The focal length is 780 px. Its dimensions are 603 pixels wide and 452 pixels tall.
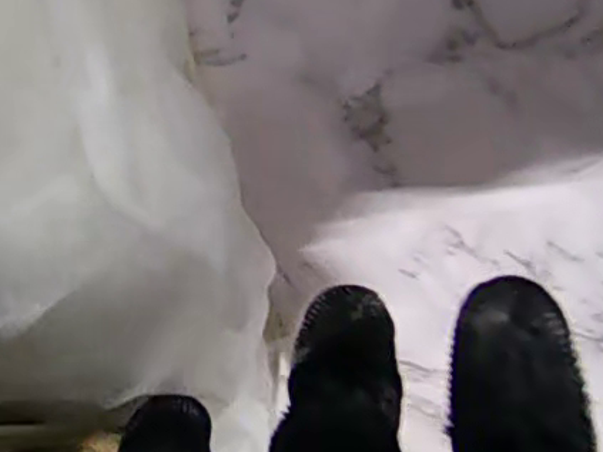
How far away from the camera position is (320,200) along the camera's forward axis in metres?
0.198

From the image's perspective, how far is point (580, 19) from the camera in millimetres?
140

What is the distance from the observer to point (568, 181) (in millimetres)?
173

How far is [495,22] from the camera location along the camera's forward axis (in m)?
0.144

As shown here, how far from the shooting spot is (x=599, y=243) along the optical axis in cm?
18.8

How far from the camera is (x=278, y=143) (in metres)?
0.183

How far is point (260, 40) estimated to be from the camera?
0.519 ft

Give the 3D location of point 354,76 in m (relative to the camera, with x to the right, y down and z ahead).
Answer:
(0.010, -0.030, 0.161)

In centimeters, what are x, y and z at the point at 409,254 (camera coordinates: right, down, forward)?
(2.5, 0.7, 20.8)

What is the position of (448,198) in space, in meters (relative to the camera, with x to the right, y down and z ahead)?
(0.031, -0.006, 0.187)

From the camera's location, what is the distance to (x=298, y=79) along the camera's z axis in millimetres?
164

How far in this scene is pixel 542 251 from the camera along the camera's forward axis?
7.65 inches
